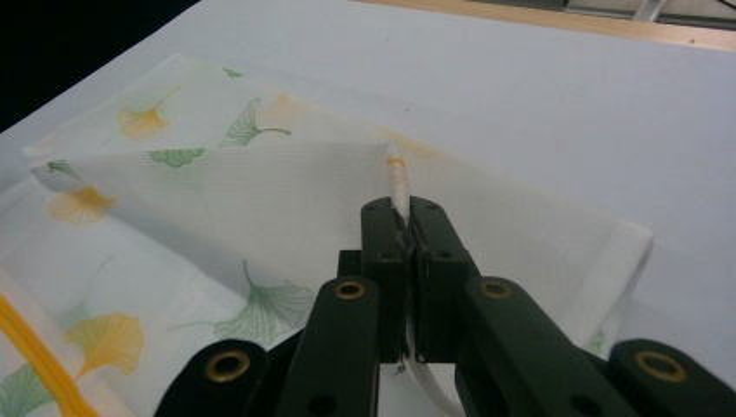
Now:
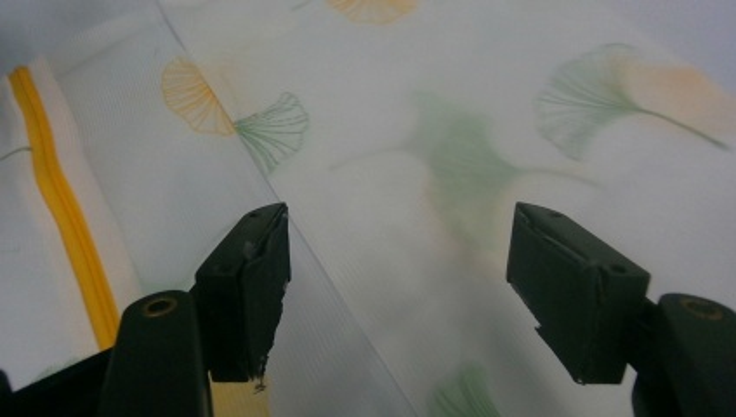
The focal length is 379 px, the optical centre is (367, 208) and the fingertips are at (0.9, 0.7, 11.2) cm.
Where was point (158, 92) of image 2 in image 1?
[49, 215]
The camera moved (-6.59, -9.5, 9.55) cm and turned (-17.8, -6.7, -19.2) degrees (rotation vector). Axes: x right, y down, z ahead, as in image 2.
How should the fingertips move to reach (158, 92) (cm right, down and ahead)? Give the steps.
Same point in image 1: (49, 215)
Lens distortion: small
With the camera's turn undone = (49, 215) rotated by (17.8, 6.7, 19.2) degrees = (129, 1)
Parallax in y = 1 - 92 = -91 px
Pixels from centre = 1 - 208 = -207 px
Depth = (focal length * move down - pixels from centre * move ahead) / parallax = (379 * (-9.5) - (-207) * 9.55) / (-91) = (-3600.5 - (-1976.85)) / (-91) = -1623.65 / (-91) = 17.8 cm
Right of the camera = (x - centre x) * depth / focal length = (158 - 367) * 17.8 / 379 = -9.8 cm
Down from the camera = (y - centre y) * depth / focal length = (92 - 208) * 17.8 / 379 = -5.4 cm
From the fingertips = (right, down, depth) - fingertips = (-9.8, -5.4, 17.8) - (0.9, 0.7, 11.2) = (-10.7, -6.1, 6.6) cm
Would closing now pinch that exact spot? no
